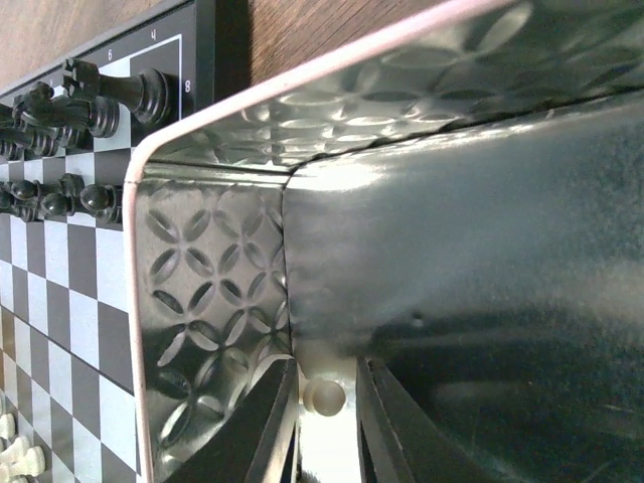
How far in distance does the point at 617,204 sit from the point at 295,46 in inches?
3.54

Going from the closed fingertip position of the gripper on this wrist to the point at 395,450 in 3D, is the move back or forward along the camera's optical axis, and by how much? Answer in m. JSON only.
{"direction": "back", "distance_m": 0.037}

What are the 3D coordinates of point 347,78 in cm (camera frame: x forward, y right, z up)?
(5.0, 0.4, 2.1)

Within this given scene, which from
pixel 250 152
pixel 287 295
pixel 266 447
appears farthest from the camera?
pixel 287 295

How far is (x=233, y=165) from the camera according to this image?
0.305 feet

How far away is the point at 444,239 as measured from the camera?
85 millimetres

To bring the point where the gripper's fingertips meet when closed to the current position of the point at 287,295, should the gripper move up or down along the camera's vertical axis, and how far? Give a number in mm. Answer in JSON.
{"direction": "up", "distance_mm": 19}

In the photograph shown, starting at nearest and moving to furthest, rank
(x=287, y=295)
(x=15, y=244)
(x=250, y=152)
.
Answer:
(x=250, y=152)
(x=287, y=295)
(x=15, y=244)

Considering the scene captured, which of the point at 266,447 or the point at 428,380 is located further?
the point at 428,380

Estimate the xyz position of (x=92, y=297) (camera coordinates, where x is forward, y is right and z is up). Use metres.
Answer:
(0.172, -0.101, -0.025)

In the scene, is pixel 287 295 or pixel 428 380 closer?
pixel 428 380

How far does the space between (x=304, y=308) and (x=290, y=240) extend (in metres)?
0.019

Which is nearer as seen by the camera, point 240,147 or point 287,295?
point 240,147

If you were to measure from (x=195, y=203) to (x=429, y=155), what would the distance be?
2.08 inches

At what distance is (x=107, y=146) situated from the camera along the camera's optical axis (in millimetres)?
155

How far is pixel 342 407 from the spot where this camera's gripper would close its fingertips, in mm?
14

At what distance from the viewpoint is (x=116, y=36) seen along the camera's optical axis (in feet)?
0.473

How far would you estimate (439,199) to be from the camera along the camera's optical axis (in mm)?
85

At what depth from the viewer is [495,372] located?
0.080m

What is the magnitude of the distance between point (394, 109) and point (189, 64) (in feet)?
0.269

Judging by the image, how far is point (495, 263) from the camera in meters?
0.079

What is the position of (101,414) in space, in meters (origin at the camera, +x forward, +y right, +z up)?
(0.173, -0.098, -0.077)

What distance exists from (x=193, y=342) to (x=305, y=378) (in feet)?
0.122

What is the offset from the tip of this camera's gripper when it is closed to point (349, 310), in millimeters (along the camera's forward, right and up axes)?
(6, 6, 17)

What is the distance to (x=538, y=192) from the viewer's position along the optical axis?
0.241ft

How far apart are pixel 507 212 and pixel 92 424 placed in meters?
0.198

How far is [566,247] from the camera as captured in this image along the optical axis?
71mm
